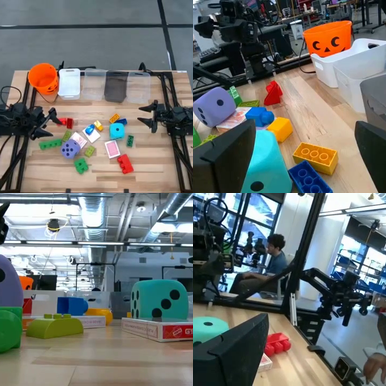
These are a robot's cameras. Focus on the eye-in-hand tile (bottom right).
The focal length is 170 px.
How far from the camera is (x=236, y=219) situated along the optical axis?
368.9 centimetres

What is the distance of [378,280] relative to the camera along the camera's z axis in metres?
4.579

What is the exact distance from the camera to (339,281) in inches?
33.22

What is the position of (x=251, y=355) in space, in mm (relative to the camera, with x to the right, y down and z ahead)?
(-18, 31, 84)

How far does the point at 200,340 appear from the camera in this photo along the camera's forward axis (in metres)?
0.348

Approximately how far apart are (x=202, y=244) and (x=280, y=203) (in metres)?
3.943

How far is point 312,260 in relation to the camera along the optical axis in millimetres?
4470

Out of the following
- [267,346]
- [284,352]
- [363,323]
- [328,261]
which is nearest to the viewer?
[267,346]

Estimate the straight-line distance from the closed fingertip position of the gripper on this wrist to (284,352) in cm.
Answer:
43.4

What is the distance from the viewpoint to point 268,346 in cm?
46.4

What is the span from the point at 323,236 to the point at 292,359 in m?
4.267

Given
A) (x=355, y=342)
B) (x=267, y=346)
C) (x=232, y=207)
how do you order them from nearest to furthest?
(x=267, y=346) < (x=355, y=342) < (x=232, y=207)

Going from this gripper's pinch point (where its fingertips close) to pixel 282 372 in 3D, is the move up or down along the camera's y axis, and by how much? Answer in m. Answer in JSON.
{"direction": "down", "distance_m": 0.179}

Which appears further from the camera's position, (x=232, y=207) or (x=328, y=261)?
(x=328, y=261)

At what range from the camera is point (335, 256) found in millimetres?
4551

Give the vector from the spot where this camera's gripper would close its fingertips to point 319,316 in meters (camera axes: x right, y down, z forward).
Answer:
(0.134, 0.120, 0.780)

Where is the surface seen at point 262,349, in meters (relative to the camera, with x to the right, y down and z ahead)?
(-0.015, 0.033, 0.097)

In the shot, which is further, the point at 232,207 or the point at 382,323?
the point at 232,207

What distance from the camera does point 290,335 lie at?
621 millimetres

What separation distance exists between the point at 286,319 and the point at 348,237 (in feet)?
14.334

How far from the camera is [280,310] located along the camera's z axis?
2.652 ft

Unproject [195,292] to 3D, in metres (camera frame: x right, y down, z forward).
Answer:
(-0.339, 0.013, 0.672)

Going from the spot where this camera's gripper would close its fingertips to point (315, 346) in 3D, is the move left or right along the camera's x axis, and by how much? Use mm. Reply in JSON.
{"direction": "right", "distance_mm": 64}

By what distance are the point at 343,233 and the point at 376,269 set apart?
1.360 m

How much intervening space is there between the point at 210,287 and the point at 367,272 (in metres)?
4.615

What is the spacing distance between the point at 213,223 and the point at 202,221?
0.038m

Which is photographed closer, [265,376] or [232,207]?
[265,376]
